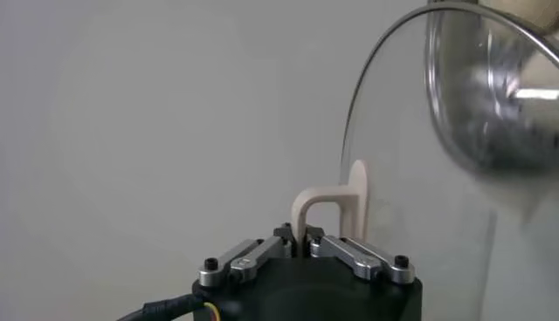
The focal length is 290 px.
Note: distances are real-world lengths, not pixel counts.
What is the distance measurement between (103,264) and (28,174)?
26.5 centimetres

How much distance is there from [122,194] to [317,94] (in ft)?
1.571

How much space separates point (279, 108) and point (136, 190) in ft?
1.202

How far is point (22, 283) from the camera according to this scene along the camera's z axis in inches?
27.47

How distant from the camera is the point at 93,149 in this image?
0.625 meters

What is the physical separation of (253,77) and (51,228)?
590 millimetres

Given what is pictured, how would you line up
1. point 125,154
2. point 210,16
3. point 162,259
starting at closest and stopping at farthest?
point 210,16 < point 125,154 < point 162,259

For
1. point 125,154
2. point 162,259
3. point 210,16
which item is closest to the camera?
point 210,16

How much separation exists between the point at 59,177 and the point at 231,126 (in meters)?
0.417

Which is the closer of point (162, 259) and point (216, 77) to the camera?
point (216, 77)

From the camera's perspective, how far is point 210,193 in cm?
61.2

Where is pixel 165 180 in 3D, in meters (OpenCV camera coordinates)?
(-0.251, 0.036, 0.615)

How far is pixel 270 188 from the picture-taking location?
597mm

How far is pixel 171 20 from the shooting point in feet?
1.829

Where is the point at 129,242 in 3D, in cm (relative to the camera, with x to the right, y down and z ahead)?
(-35.7, 18.4, 66.6)

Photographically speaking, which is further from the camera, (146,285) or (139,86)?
(146,285)

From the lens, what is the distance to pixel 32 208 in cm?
65.6

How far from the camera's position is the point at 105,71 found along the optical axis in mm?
588

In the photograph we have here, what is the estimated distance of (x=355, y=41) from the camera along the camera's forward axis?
0.534 metres

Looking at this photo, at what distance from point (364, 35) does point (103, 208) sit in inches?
26.25

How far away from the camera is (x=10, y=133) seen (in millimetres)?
627

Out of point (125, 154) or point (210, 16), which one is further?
point (125, 154)

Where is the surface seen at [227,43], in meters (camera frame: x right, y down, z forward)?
(-0.106, -0.233, 0.554)
